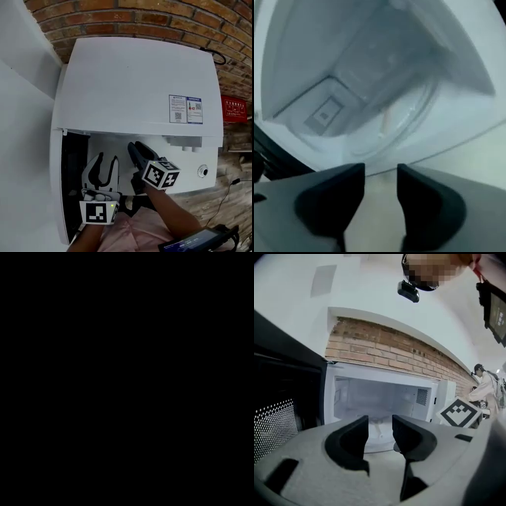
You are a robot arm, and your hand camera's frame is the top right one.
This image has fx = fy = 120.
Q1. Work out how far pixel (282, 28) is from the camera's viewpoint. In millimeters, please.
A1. 81

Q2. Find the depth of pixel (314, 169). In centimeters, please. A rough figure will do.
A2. 22

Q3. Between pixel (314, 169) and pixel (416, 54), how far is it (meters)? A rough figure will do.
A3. 0.37

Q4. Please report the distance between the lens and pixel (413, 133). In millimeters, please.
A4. 128

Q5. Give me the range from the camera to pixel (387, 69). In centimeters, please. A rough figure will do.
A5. 32

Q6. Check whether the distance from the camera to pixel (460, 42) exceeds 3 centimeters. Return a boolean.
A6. True

